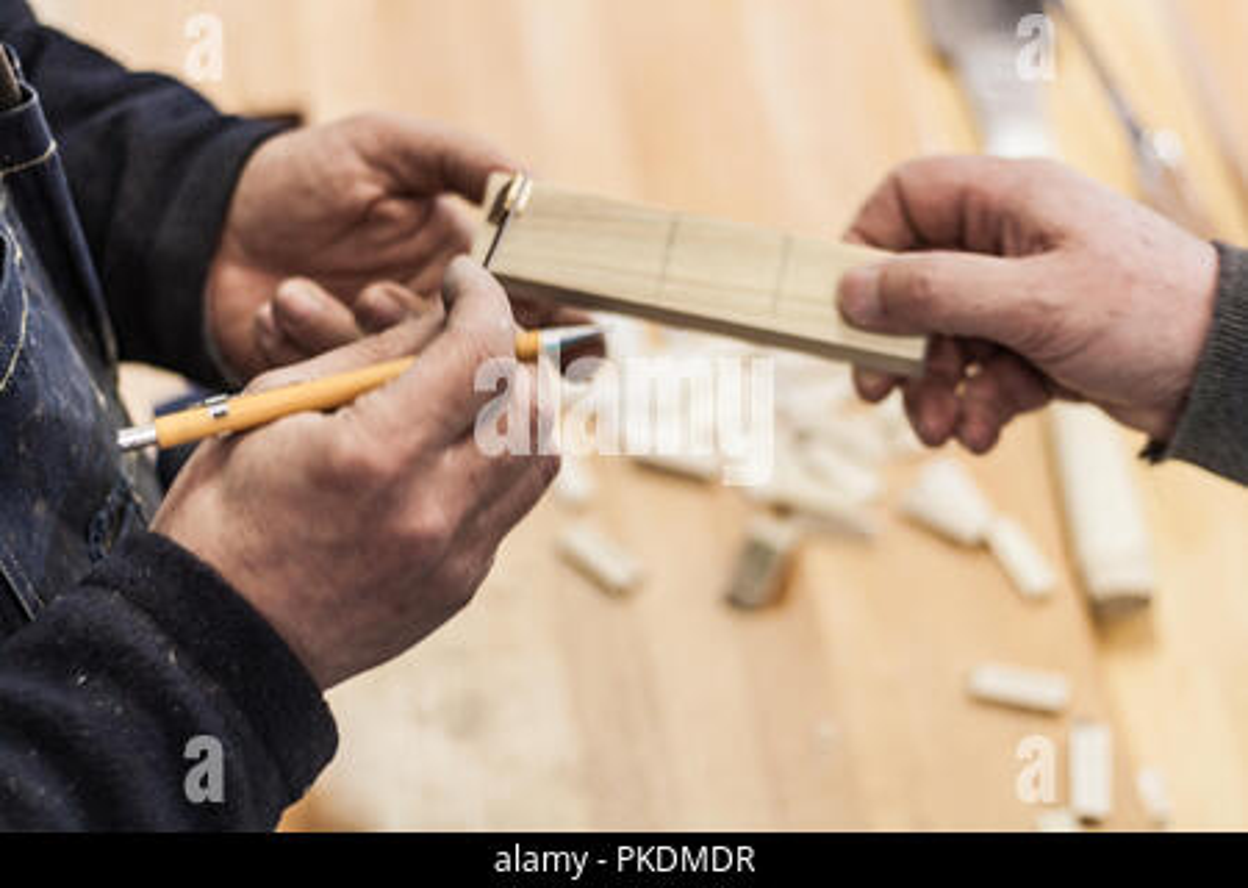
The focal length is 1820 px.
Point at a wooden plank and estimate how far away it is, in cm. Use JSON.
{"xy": [686, 276], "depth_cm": 51.7}
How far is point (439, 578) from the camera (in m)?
0.448
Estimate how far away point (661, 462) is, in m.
0.646
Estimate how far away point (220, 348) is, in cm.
58.7
